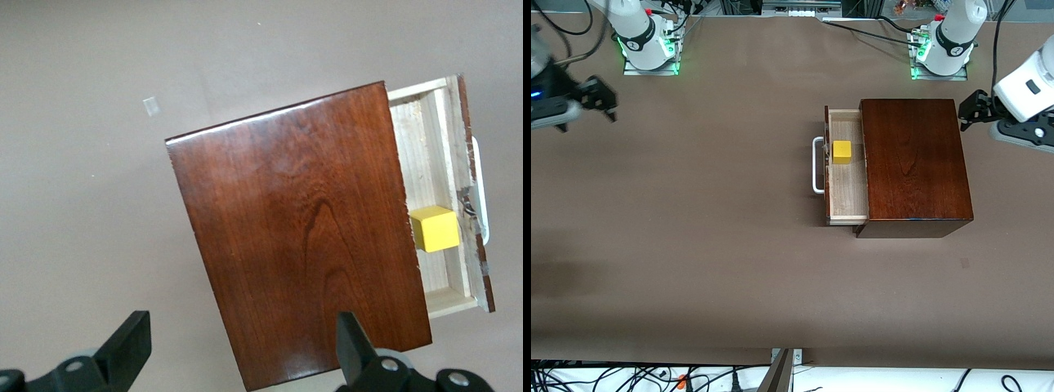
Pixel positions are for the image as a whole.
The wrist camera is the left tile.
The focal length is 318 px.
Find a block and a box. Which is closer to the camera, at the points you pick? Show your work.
Block: pixel (432, 228), depth ~ 42.7 cm
Box: pixel (302, 237), depth ~ 38.2 cm
Depths: 38.2 < 42.7
Answer: box
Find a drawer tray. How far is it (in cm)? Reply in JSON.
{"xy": [424, 163], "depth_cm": 45.9}
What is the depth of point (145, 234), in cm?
59.0
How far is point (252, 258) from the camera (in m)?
0.385
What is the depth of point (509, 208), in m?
0.599
